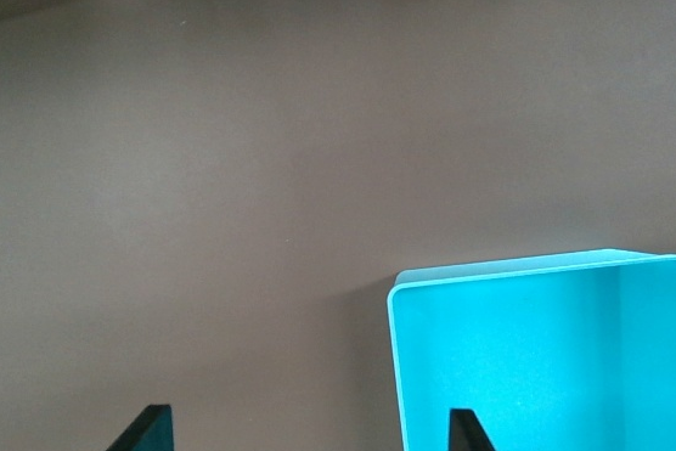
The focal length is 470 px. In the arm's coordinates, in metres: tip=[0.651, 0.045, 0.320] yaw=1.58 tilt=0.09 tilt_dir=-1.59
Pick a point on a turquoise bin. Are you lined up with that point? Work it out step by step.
Turquoise bin: at (568, 349)
Where the gripper would land: (360, 270)
Error right in the picture ≈ 0.207 m
Error up in the picture ≈ -0.080 m
Picture right, in the arm's axes = (cos(yaw), sin(yaw)) = (cos(1.58), sin(1.58)) = (-0.009, 1.000)
Picture up, in the arm's axes = (-sin(yaw), cos(yaw)) = (-1.000, -0.009)
Move = error right × picture right + error up × picture up = 0.207 × (-0.009, 1.000) + (-0.080) × (-1.000, -0.009) = (0.078, 0.208) m
New position = tip + move = (0.651, 0.045) + (0.078, 0.208) = (0.729, 0.253) m
Length of the move = √(0.078² + 0.208²) = 0.222 m
Lined up (within 0.02 m)? 0.222 ≥ 0.02, so no
